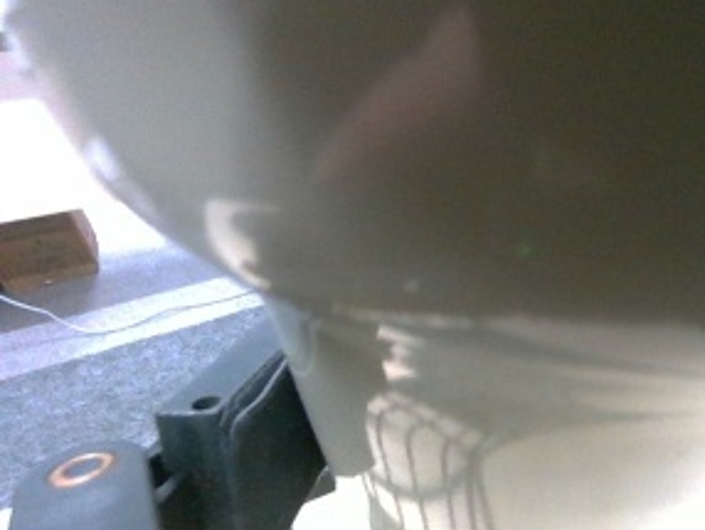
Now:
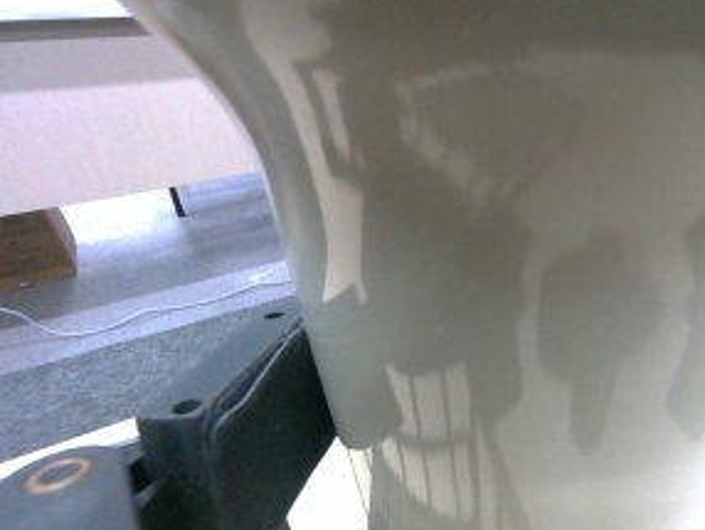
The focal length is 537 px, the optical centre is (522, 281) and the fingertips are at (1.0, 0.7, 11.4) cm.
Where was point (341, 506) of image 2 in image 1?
[350, 525]
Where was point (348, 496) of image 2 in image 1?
[359, 516]
